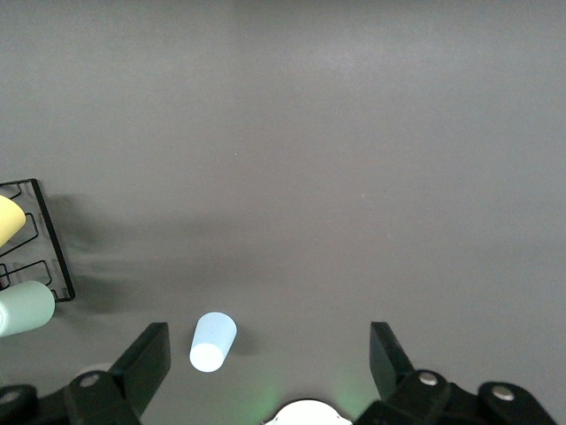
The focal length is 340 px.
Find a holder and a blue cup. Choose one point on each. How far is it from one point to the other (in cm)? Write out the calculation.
Holder: at (44, 240), depth ≈ 60.1 cm
Blue cup: at (213, 342), depth ≈ 57.0 cm
Gap across the image ≈ 34.9 cm
Depth gap = 60.1 − 57.0 = 3.1 cm
Distance = √(gap across the image² + depth gap²) = √(34.9² + 3.1²) = 35.0 cm
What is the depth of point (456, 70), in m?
0.52
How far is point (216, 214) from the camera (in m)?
0.59
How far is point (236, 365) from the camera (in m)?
0.68
